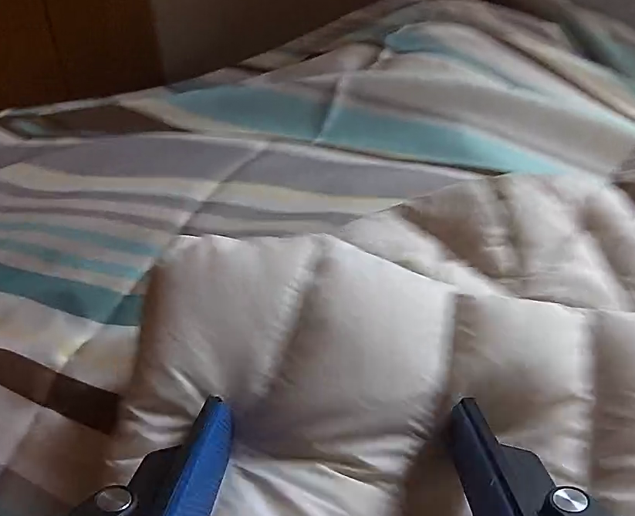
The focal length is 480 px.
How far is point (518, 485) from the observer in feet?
0.247

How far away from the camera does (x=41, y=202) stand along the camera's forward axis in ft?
0.892

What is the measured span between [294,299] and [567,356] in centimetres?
8.5

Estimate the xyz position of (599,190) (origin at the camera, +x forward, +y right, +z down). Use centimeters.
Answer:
(19.0, 12.7, -3.3)

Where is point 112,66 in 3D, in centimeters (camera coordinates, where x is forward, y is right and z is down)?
(118.7, -58.1, -54.6)

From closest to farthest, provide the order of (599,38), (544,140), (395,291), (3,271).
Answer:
(395,291) → (3,271) → (544,140) → (599,38)

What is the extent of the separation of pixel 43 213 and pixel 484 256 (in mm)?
253

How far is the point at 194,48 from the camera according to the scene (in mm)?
1317

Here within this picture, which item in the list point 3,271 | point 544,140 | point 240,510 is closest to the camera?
point 240,510

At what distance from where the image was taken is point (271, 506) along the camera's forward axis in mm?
103

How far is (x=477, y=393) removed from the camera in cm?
12.3

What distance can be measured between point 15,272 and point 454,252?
0.225 metres

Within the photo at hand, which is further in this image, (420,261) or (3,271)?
(3,271)

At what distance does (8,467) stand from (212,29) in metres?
1.342

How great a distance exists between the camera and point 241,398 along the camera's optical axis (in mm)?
118

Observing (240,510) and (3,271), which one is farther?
(3,271)

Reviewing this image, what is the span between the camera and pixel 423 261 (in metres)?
0.169

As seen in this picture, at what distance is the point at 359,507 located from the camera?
0.104 meters

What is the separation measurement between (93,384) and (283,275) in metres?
0.101

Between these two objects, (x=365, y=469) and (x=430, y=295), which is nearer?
(x=365, y=469)

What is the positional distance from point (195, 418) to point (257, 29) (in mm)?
1289

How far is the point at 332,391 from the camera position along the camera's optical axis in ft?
0.387

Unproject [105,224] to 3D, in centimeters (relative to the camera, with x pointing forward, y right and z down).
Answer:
(24.8, -11.8, -2.0)
